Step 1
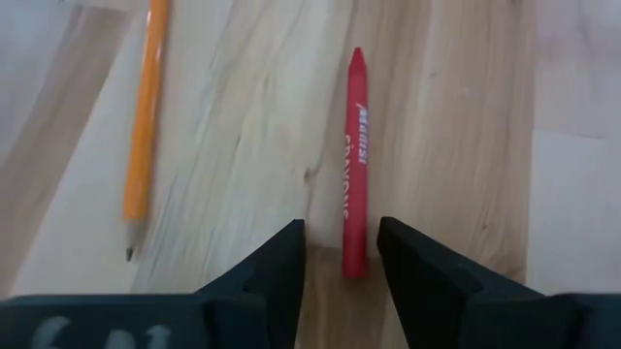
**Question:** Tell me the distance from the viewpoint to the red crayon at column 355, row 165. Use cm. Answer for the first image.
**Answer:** Approx. 10.5 centimetres

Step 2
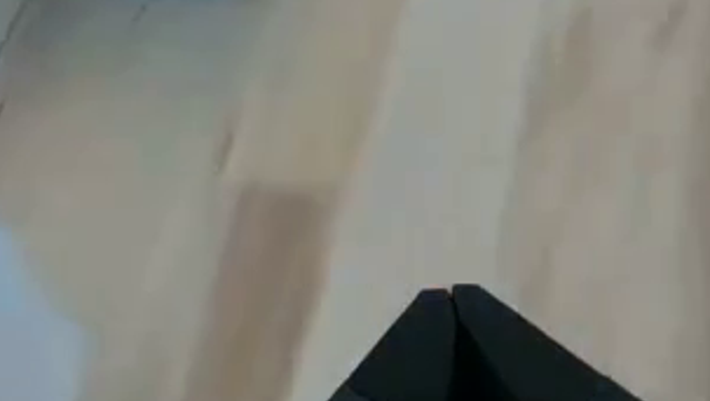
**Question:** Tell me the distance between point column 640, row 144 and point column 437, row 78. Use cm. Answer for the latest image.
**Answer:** Approx. 6.0 centimetres

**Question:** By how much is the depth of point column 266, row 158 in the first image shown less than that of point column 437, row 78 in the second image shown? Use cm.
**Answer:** 11.0 centimetres

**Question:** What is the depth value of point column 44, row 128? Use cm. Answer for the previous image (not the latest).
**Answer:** Approx. 12.0 centimetres

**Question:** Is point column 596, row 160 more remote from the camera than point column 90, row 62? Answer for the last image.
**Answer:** No

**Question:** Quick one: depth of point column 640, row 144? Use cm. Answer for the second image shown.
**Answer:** Approx. 20.3 centimetres

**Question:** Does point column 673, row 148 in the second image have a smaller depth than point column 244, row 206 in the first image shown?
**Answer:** No

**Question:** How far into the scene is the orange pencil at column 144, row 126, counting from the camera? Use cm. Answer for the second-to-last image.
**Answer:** Approx. 11.7 centimetres

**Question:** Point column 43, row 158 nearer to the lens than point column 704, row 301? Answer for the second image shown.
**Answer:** No

